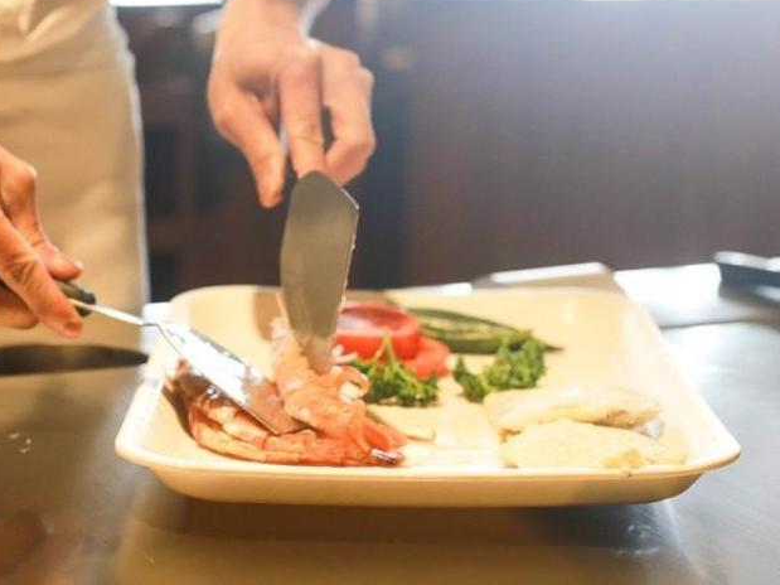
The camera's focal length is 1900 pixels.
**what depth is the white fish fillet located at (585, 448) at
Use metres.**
1.049 m

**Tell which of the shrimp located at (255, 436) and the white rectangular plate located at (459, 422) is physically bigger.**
The white rectangular plate

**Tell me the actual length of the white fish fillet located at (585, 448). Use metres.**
0.102 m

